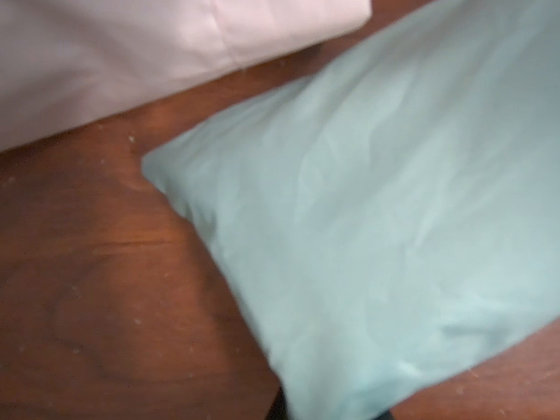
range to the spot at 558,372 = 93 mm.
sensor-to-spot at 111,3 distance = 57 mm.
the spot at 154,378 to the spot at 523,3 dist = 143 mm.
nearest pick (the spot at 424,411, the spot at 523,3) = The spot at 523,3.
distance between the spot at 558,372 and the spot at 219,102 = 137 mm.
